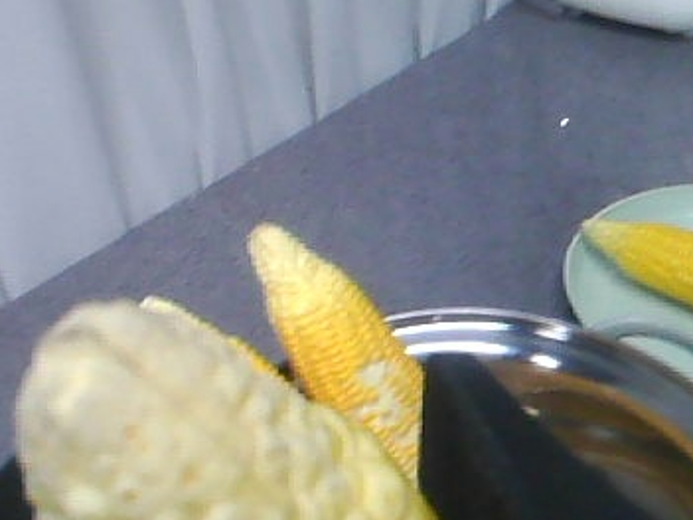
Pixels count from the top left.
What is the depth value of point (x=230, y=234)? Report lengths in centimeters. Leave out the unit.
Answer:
74.5
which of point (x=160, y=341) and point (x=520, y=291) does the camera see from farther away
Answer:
point (x=520, y=291)
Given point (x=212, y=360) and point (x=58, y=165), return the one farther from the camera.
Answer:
point (x=58, y=165)
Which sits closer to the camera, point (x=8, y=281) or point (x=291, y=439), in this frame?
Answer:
point (x=291, y=439)
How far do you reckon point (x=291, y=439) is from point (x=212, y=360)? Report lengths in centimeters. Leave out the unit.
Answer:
1.0
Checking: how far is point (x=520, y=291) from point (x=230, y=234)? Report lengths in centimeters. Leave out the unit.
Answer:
22.3
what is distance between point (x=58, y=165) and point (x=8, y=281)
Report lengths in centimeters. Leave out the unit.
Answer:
9.6
